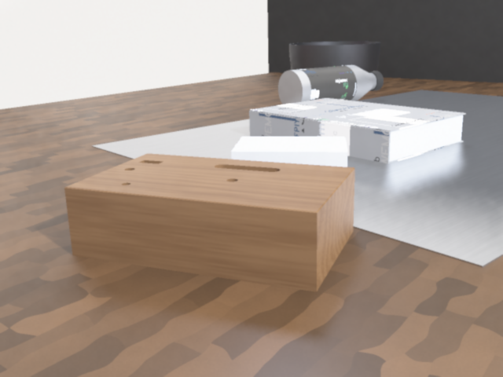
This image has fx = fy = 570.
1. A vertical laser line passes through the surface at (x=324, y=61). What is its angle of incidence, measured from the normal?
85 degrees
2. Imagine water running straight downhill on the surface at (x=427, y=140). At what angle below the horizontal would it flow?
90 degrees
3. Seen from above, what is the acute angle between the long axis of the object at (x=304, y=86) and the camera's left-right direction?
35 degrees
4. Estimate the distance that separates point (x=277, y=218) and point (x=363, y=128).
27 cm
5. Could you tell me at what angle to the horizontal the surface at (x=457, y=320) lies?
0 degrees
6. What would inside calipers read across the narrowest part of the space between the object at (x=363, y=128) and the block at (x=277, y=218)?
17 cm
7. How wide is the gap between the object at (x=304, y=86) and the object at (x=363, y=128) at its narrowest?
8 cm
